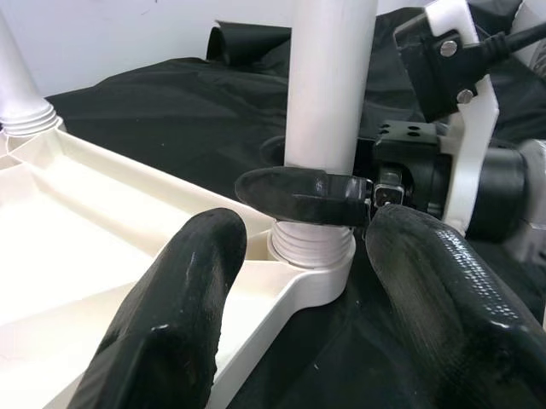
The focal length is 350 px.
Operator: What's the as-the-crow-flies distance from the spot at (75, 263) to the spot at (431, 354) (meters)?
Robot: Roughly 0.248 m in a straight line.
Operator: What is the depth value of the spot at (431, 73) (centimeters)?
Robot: It's roughly 13.8 cm from the lens.
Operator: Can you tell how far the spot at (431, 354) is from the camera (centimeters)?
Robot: It's roughly 6.6 cm from the lens.
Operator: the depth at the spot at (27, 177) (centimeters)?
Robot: Looks like 30.3 cm.
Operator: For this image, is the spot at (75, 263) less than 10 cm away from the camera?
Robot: Nope.
